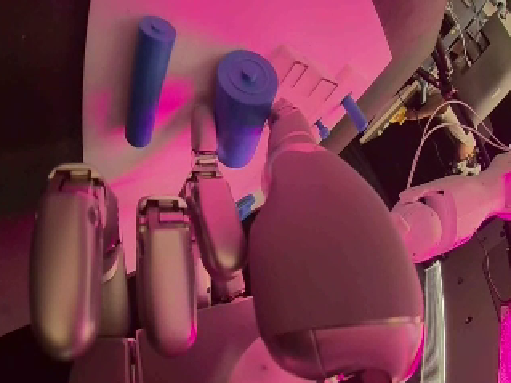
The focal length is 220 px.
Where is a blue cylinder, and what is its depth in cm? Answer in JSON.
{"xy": [156, 39], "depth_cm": 6.3}
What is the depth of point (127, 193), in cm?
14.3
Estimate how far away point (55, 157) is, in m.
0.083
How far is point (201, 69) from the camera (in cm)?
10.6
